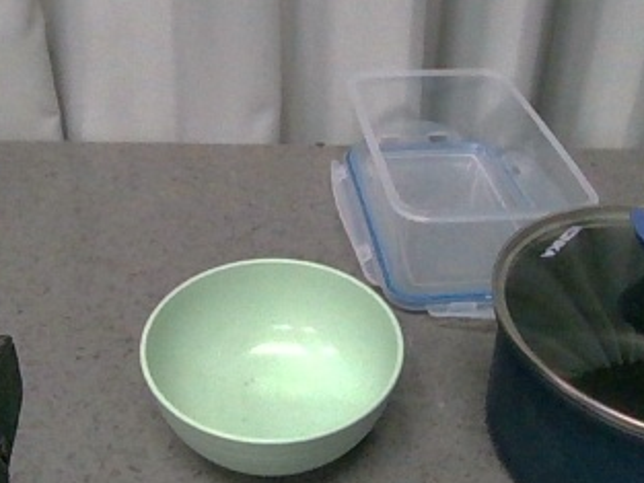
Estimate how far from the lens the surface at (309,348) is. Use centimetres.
About 48.8 centimetres.
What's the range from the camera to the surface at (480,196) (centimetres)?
About 65.9 centimetres.
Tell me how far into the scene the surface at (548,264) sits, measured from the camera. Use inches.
About 16.9 inches.
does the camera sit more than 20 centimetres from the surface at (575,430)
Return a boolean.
True
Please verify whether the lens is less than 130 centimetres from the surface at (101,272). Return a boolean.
True
